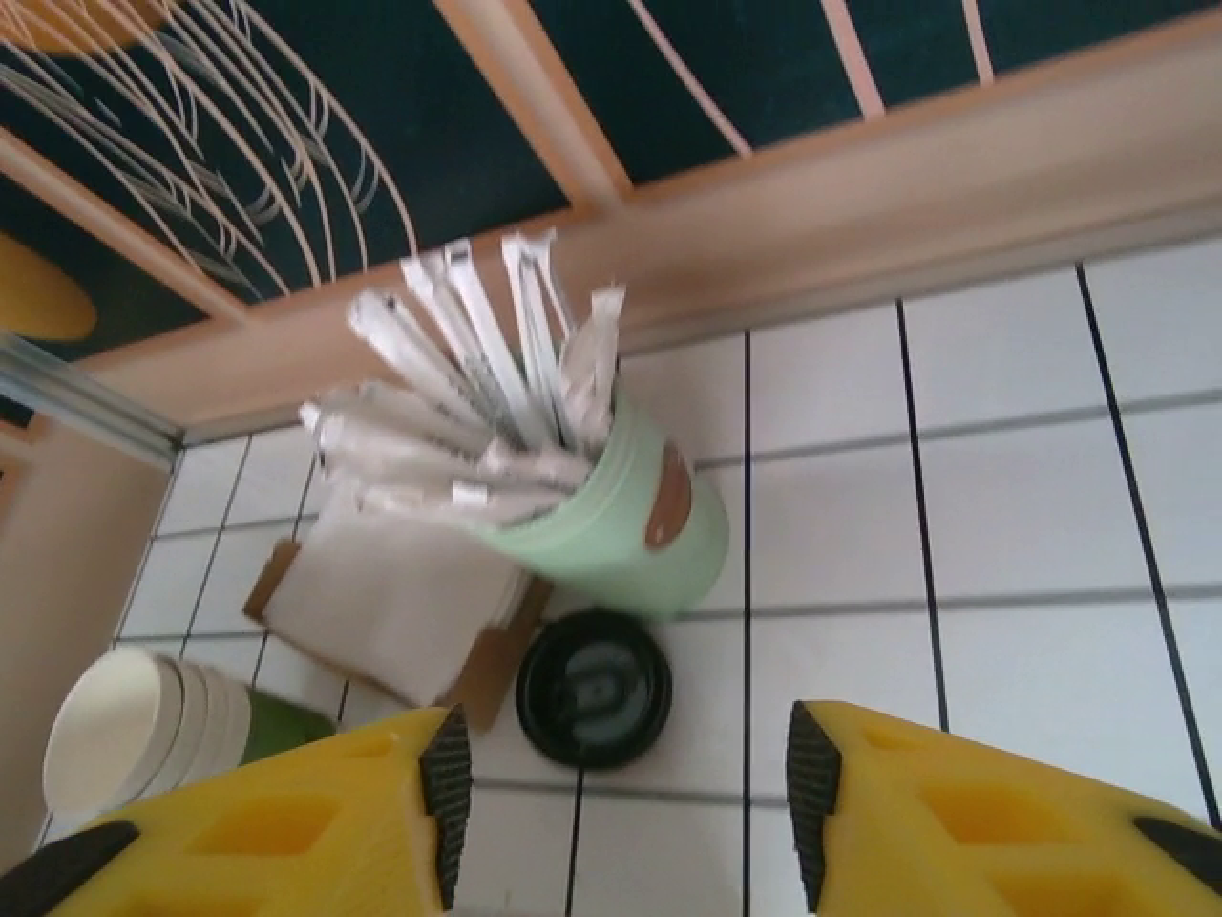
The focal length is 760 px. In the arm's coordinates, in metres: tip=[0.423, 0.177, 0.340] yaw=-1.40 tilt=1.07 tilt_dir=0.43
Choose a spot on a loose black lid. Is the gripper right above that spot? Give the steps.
Loose black lid: at (592, 688)
Spot straight below the gripper: (931, 872)
Offset right in the picture ≈ -0.164 m
Offset up in the picture ≈ 0.101 m
Picture right, in the arm's axes = (cos(yaw), sin(yaw)) = (cos(-1.40), sin(-1.40)) = (0.170, -0.985)
Picture up, in the arm's axes = (-sin(yaw), cos(yaw)) = (0.985, 0.170)
Move = offset right × picture right + offset up × picture up = -0.164 × (0.170, -0.985) + 0.101 × (0.985, 0.170) = (0.072, 0.179) m
New position = tip + move = (0.423, 0.177) + (0.072, 0.179) = (0.495, 0.356) m
Length of the move = √(0.072² + 0.179²) = 0.193 m
Lined up (within 0.02 m)? 0.193 ≥ 0.02, so no
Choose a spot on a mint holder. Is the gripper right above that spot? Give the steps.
Mint holder: at (621, 526)
Spot straight below the gripper: (931, 872)
Offset right in the picture ≈ -0.097 m
Offset up in the picture ≈ 0.147 m
Picture right, in the arm's axes = (cos(yaw), sin(yaw)) = (cos(-1.40), sin(-1.40)) = (0.170, -0.985)
Picture up, in the arm's axes = (-sin(yaw), cos(yaw)) = (0.985, 0.170)
Move = offset right × picture right + offset up × picture up = -0.097 × (0.170, -0.985) + 0.147 × (0.985, 0.170) = (0.128, 0.121) m
New position = tip + move = (0.423, 0.177) + (0.128, 0.121) = (0.551, 0.298) m
Length of the move = √(0.128² + 0.121²) = 0.176 m
Lined up (within 0.02 m)? 0.176 ≥ 0.02, so no
